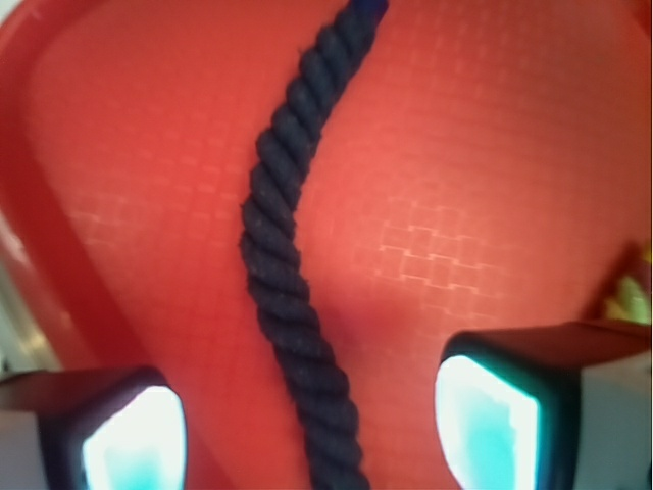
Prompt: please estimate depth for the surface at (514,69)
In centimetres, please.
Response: 11.4

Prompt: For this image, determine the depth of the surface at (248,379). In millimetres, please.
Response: 108

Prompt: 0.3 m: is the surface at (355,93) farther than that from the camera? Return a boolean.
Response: false

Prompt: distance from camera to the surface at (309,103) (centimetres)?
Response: 10.5

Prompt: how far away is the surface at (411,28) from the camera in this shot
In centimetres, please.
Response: 11.5

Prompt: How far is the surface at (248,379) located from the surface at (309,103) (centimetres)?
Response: 9.0

